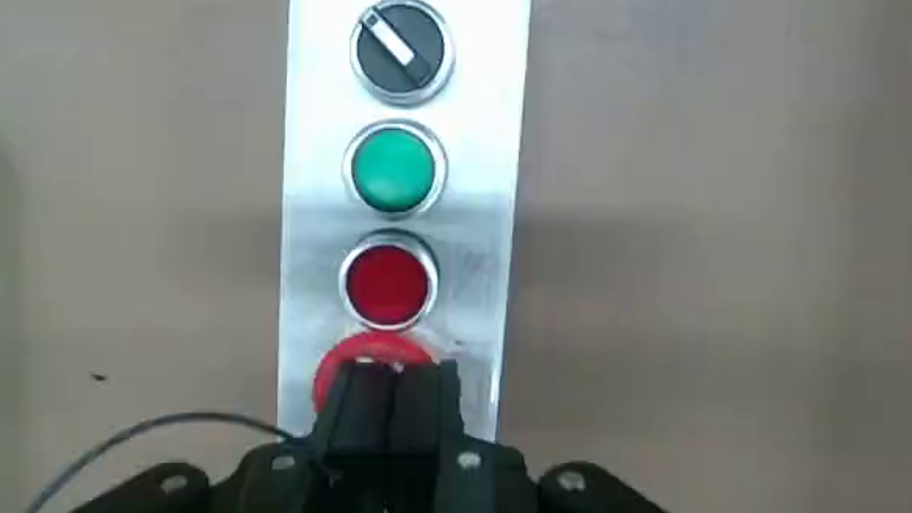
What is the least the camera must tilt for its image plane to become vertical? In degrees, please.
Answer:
78 deg.
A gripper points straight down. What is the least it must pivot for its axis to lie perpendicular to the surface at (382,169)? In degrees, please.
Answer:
1 deg.
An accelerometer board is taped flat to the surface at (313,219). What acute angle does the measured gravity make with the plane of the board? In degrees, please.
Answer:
88 deg.
